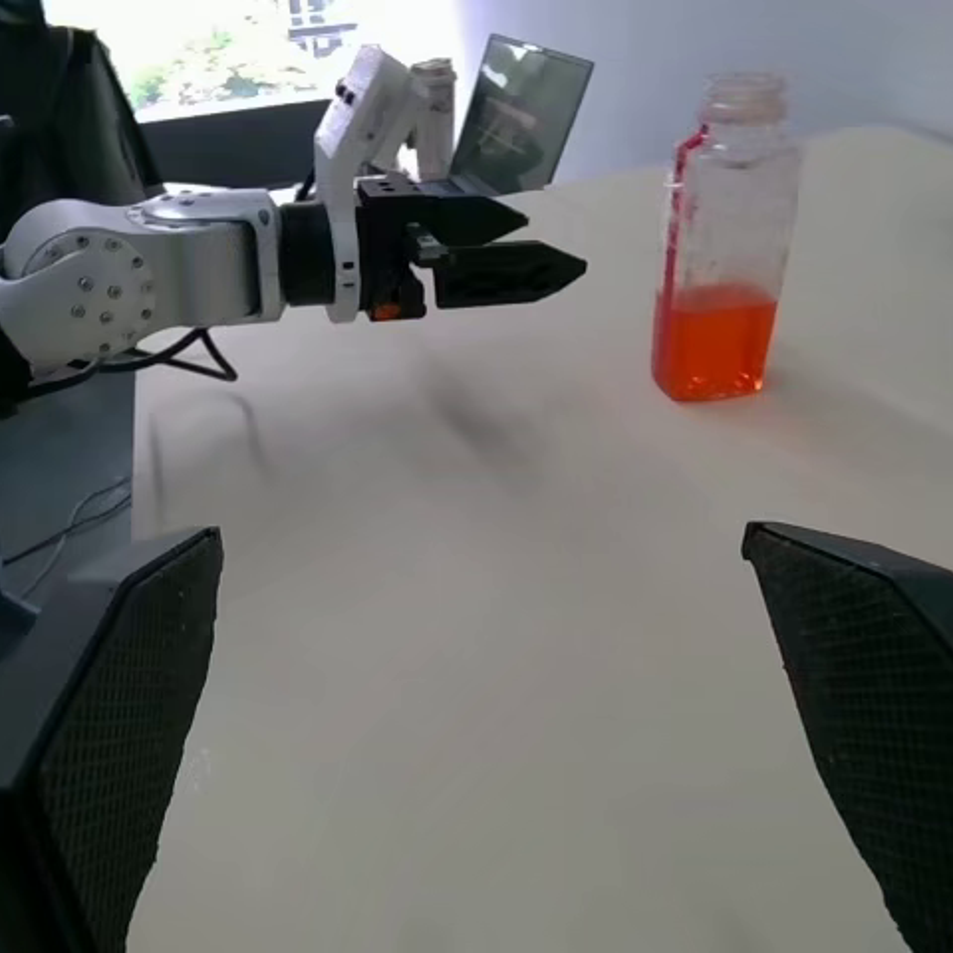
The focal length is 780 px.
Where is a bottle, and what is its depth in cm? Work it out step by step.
Position in the image: (737, 169)
Opposite edges: (711, 397), (746, 74)
Size in the image = √((746 − 711)² + (397 − 74)²) = 325 px
Actual size ≈ 14.8 cm
Distance from the camera = focal length × actual size ÷ size in the image = 780 × 14.8 ÷ 325 = 35.5 cm
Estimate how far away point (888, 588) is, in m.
0.075
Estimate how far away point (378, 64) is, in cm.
31.8
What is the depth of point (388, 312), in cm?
37.0
